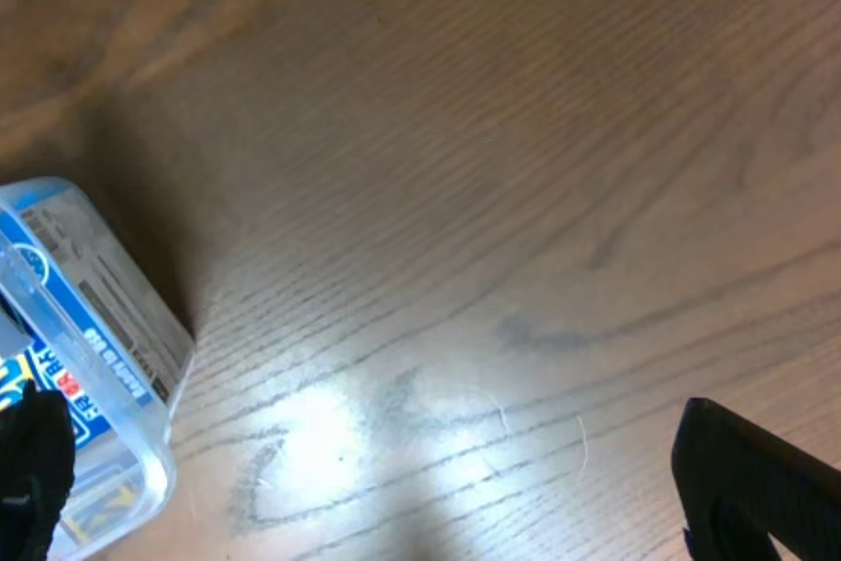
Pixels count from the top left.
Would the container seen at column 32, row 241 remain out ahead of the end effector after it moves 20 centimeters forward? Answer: No.
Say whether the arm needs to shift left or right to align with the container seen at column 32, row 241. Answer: Left.
